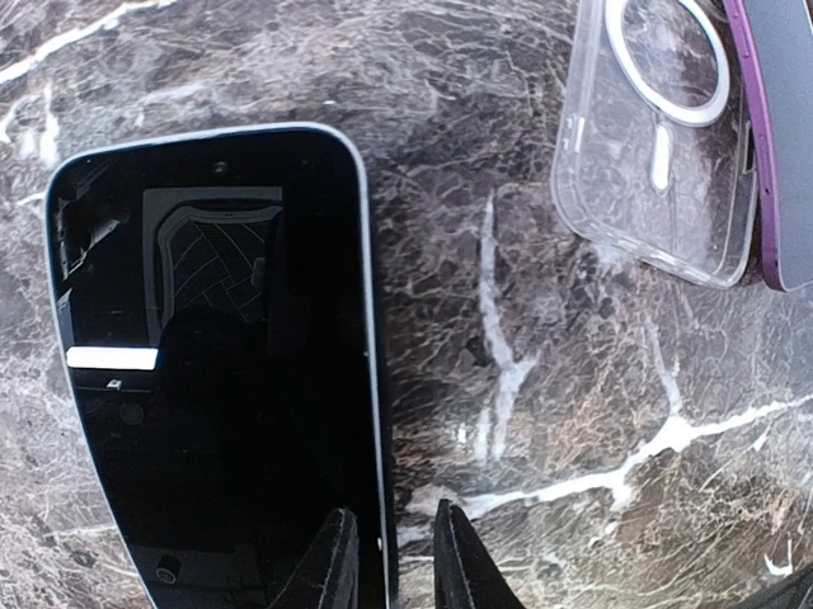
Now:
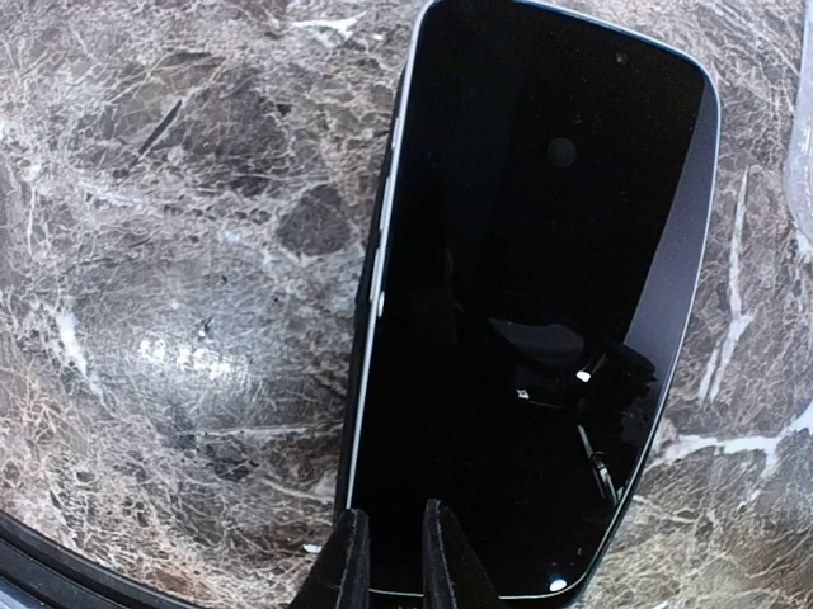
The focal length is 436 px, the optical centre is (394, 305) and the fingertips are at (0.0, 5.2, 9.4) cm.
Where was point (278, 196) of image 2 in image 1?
[40, 355]
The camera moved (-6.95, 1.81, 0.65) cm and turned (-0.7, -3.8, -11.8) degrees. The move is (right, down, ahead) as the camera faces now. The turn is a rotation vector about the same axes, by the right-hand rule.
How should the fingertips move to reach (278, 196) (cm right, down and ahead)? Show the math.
Same point in image 1: (40, 355)
Lens distortion: too large to triangulate
Depth ≈ 9.7 cm
Right of the camera ≈ -2.7 cm
Down from the camera ≈ -2.5 cm
Offset = (right, down, depth) - fingertips = (-2.7, -2.5, 9.7) - (0.0, 5.2, 9.4) = (-2.7, -7.7, 0.3) cm
Between the fingers? no
